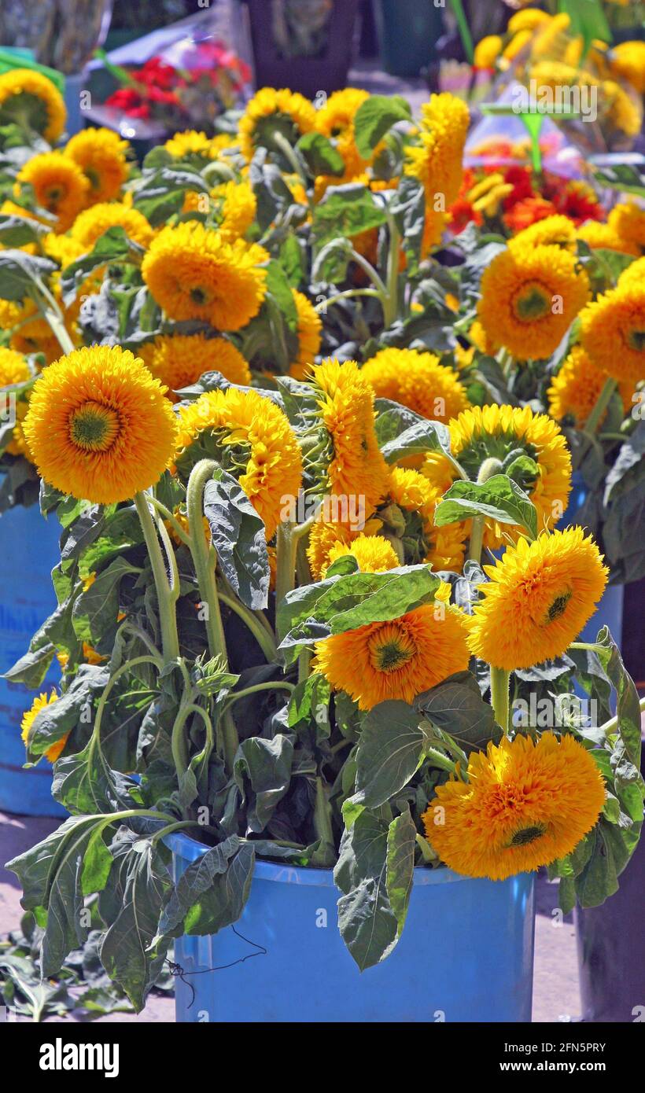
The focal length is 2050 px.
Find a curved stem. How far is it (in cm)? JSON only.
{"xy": [159, 580], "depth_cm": 168.1}
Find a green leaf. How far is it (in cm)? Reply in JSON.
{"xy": [138, 925], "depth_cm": 167.5}
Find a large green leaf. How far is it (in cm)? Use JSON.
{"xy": [350, 605], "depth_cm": 157.3}
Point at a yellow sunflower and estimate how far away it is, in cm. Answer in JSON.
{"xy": [516, 807], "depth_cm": 152.2}
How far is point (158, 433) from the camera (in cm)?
155.5
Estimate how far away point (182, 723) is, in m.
1.686
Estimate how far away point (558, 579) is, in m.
1.492
